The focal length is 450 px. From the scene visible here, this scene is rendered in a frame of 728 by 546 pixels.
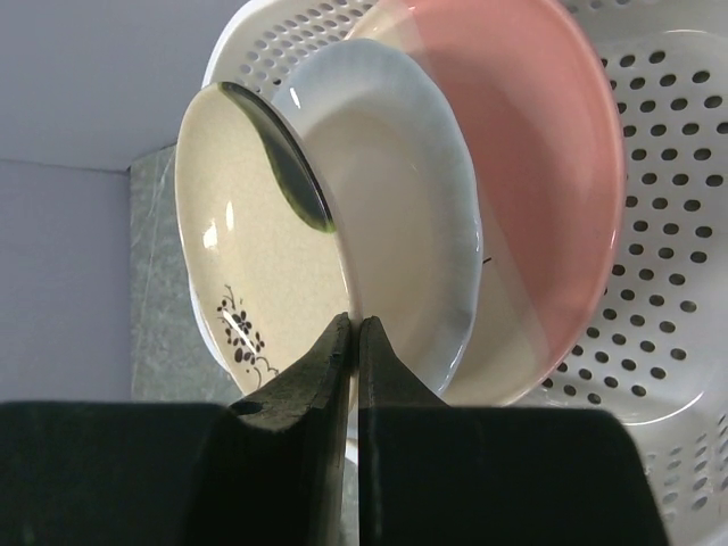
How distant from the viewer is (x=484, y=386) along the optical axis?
0.191 metres

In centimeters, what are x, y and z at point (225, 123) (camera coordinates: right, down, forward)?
(-6.1, -6.1, 18.3)

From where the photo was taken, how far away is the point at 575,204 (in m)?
0.158

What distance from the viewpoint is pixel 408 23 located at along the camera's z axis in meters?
0.215

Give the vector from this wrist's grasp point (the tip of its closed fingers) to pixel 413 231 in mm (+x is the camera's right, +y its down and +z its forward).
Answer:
(22, -34, 31)

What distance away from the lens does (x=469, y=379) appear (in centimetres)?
19.7

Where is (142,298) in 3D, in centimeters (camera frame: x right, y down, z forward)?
(-34.7, 4.2, 67.0)

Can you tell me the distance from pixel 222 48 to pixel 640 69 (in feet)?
0.826

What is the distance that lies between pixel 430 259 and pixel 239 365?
4.89 inches

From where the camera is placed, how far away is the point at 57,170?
67.4 cm

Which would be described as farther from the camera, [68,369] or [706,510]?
[68,369]

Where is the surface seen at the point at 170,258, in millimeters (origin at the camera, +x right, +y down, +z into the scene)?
(-270, -16, 592)

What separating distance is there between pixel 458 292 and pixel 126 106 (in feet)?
1.505

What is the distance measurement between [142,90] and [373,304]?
36.8 cm

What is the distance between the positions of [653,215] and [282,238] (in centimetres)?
16.5

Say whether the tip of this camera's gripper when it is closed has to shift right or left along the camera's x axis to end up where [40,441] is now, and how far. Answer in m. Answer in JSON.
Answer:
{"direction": "left", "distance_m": 0.019}

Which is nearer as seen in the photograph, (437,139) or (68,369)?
(437,139)

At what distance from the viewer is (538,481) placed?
3.0cm

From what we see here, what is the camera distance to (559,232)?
164mm

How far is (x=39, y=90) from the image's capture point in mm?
418

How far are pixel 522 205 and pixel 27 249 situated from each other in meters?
0.739

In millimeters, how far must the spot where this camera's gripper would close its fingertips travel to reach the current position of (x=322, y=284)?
29

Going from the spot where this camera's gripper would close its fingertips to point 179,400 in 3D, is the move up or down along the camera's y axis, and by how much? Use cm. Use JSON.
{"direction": "down", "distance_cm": 15.2}

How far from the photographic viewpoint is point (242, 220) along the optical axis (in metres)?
0.213

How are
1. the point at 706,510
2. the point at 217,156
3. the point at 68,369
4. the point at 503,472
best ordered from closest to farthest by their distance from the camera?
the point at 503,472
the point at 706,510
the point at 217,156
the point at 68,369

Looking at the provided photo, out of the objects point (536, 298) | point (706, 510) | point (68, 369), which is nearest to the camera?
point (706, 510)

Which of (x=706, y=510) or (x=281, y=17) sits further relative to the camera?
(x=281, y=17)
